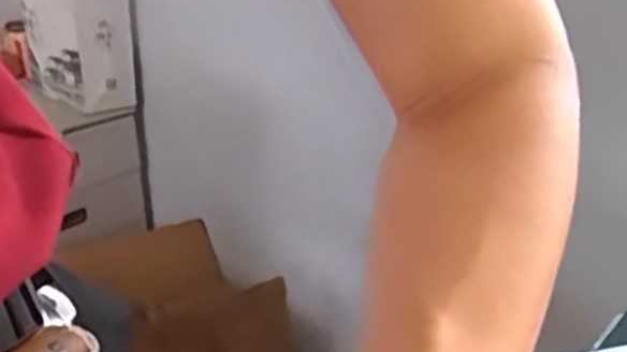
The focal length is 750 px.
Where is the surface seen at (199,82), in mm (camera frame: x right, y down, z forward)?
(-221, -182, 1567)

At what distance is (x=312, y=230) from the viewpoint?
1497 millimetres

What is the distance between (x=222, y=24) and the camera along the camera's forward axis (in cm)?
150.3

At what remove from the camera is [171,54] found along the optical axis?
5.177 feet

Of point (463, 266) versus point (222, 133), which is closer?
point (463, 266)

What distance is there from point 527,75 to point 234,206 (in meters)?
1.361

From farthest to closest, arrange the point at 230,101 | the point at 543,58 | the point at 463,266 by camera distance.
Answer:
1. the point at 230,101
2. the point at 543,58
3. the point at 463,266

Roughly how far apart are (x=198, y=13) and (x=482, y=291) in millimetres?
1382

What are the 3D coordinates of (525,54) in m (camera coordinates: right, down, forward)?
(0.073, -0.041, 0.255)

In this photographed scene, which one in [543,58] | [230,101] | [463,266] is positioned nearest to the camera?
[463,266]

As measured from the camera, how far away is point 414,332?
206 mm

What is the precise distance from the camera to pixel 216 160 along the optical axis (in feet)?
5.216

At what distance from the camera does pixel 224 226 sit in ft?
5.323

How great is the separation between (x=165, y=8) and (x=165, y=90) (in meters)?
0.163

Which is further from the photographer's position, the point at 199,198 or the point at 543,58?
the point at 199,198

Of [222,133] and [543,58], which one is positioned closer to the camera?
[543,58]

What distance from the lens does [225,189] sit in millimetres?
1589

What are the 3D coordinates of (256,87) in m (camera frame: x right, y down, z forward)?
(-0.105, -0.166, 1.503)

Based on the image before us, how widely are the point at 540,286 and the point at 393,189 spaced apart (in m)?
0.071

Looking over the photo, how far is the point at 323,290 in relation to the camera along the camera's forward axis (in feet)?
4.936

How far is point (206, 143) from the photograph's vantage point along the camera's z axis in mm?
1592

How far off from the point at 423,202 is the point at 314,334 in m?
1.338

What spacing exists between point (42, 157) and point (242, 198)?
1262mm
